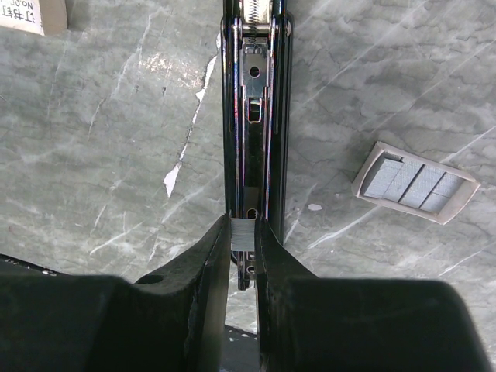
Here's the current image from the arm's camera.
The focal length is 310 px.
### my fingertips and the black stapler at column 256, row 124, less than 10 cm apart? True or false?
True.

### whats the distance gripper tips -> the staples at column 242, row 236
Approx. 0.3 in.

